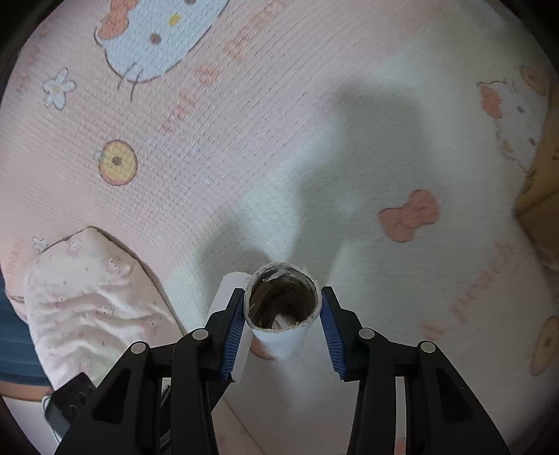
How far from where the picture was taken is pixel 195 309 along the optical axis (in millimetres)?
251

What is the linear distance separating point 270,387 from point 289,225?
0.191 meters

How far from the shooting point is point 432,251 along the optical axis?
0.481 ft

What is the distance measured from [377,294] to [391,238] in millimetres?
50

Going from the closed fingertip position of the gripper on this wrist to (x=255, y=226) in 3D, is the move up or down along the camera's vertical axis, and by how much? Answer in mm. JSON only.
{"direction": "up", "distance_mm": 45}

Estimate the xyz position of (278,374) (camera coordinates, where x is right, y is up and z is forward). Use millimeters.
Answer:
(1, -156, 203)

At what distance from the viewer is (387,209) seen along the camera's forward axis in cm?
17.1

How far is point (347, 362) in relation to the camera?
0.203ft

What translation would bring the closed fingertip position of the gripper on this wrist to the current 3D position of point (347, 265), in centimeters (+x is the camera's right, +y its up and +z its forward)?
(6.2, 0.8, 5.8)

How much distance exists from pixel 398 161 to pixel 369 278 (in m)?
0.111

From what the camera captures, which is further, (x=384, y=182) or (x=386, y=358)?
(x=384, y=182)

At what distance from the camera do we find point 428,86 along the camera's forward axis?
0.481 feet

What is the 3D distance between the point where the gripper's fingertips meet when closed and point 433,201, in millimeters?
150

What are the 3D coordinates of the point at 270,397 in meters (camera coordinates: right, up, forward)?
(-0.008, -0.198, 0.205)

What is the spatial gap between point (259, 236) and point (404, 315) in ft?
0.555

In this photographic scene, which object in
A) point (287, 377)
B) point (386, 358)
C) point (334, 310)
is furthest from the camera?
point (287, 377)

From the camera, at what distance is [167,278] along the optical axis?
0.268m

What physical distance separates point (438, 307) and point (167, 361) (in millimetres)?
192

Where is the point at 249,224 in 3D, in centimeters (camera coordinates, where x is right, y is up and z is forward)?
(-3.2, 1.1, 24.4)

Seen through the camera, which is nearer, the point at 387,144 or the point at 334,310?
the point at 334,310

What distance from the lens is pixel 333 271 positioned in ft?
0.631

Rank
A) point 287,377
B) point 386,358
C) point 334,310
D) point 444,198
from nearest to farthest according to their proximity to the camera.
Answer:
point 386,358 → point 334,310 → point 444,198 → point 287,377

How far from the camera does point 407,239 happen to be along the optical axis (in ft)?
0.519

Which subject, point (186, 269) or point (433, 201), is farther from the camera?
point (186, 269)

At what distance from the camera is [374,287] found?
0.561 feet

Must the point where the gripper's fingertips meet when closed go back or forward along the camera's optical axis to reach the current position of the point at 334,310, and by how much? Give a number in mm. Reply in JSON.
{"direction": "back", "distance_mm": 39}

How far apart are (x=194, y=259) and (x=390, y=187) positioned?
0.237m
